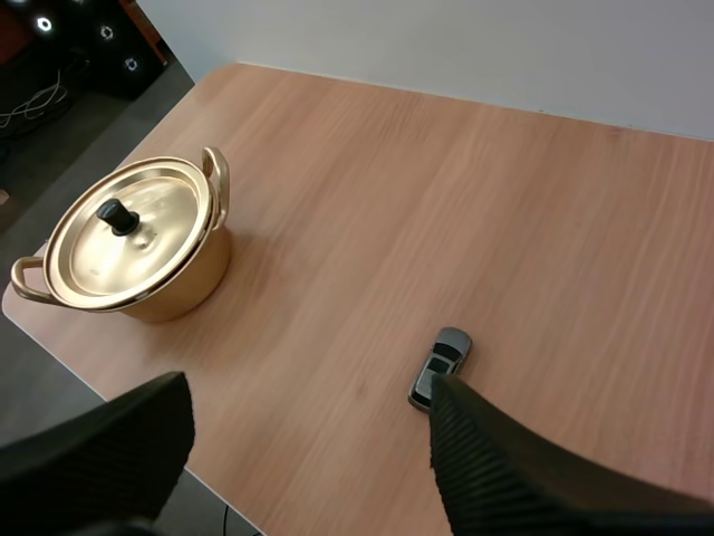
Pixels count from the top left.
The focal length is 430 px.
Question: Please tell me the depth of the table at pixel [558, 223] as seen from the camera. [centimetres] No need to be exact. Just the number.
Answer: 37

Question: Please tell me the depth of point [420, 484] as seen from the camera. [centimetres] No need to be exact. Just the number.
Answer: 30

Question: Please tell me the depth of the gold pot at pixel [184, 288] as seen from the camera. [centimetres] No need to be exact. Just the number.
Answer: 38

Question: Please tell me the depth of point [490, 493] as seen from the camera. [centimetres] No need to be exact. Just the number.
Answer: 8

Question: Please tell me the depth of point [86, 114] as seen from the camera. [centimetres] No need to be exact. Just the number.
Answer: 224

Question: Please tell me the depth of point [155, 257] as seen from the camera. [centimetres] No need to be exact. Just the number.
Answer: 37

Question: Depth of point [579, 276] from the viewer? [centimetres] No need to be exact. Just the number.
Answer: 34

